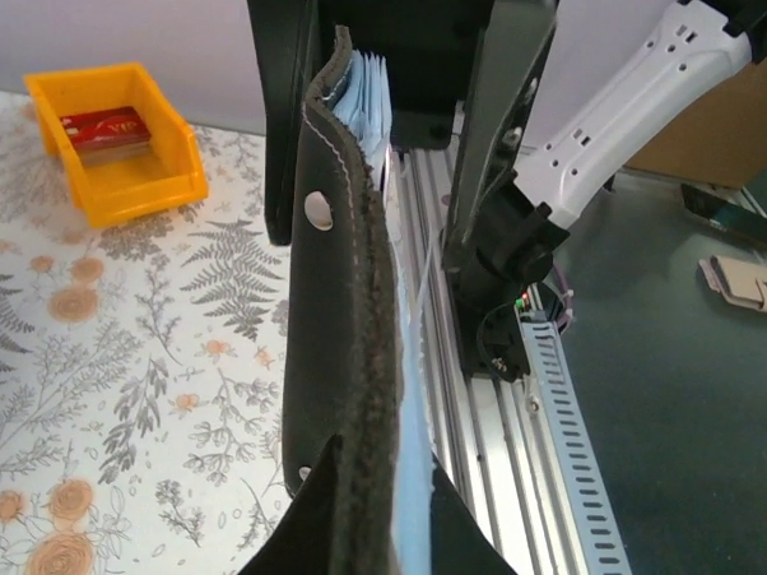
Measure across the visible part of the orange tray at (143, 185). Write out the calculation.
Real span ≈ 12.4 cm
Opposite edges: (57, 155), (180, 117)
Span in pixels = √((180 − 57)² + (155 − 117)²) = 129 px
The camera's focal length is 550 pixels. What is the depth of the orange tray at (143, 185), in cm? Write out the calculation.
Depth = focal length × real span ÷ span in pixels = 550 × 12.4 ÷ 129 = 52.9 cm
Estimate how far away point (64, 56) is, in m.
0.694
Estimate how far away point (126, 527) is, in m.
0.382
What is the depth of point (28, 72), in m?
0.706
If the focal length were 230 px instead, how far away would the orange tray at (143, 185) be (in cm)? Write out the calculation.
Depth = focal length × real span ÷ span in pixels = 230 × 12.4 ÷ 129 = 22.1 cm
